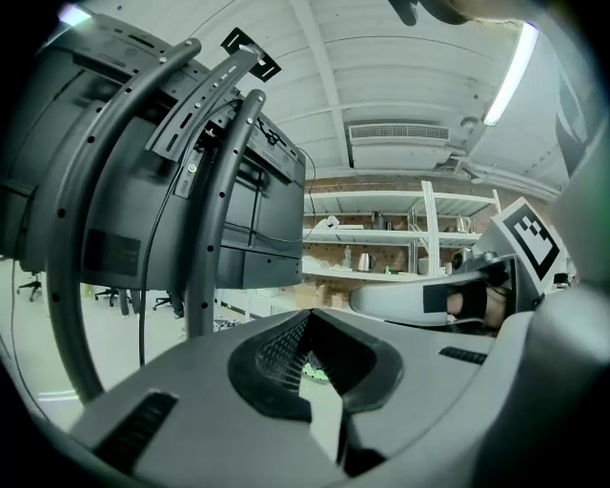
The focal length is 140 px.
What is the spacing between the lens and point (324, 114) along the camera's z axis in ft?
4.757

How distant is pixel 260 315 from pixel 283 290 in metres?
0.631

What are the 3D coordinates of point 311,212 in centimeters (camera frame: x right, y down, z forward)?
(5.2, -43.2, 215.6)

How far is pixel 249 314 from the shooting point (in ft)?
5.244

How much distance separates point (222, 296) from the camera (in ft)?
8.345

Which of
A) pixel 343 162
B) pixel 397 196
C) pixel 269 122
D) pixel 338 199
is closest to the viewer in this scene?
pixel 269 122

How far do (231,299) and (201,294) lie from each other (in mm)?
2855

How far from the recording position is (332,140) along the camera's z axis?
188.0 centimetres

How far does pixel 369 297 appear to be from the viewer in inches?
3.80

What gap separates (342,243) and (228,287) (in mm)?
1856

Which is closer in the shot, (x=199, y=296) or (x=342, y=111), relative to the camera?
(x=199, y=296)

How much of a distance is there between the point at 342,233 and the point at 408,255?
3.596 ft

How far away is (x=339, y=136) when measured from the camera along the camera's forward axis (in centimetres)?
160.4

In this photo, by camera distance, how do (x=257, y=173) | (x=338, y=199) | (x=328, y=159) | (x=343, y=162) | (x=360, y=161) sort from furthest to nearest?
(x=328, y=159) > (x=343, y=162) > (x=360, y=161) > (x=338, y=199) > (x=257, y=173)

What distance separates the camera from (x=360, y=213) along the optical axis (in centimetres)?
198.1

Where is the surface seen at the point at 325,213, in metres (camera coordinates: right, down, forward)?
(0.272, -0.422, 2.175)

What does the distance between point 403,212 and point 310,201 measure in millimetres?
1300

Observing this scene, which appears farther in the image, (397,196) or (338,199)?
(338,199)

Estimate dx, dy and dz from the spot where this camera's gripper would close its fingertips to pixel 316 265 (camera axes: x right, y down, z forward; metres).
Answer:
(0.090, 0.216, 1.417)

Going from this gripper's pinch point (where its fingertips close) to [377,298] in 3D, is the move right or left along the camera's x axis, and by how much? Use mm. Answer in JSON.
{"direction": "right", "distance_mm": 42}

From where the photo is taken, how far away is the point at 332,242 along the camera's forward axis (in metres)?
2.062

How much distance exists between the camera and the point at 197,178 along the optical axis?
24.4cm

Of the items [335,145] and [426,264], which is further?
[335,145]

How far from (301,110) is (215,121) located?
5.915 feet

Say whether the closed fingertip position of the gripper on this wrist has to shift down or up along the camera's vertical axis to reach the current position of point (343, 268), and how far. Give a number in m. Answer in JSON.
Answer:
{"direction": "down", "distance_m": 0.225}

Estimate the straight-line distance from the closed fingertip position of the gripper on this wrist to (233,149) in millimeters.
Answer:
288

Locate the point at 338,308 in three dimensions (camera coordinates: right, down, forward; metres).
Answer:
(0.329, 0.722, 1.425)
